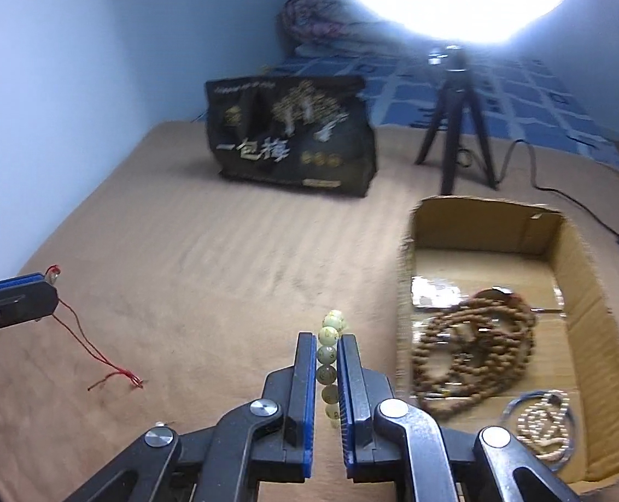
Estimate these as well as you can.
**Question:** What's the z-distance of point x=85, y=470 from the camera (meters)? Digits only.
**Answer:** 0.207

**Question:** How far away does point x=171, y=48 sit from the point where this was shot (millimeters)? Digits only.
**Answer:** 640

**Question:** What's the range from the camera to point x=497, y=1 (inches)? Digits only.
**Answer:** 8.5

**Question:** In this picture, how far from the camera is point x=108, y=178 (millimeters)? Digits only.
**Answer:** 574

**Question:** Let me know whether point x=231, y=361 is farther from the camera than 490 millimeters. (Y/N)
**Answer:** N

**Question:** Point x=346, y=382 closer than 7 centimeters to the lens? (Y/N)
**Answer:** N

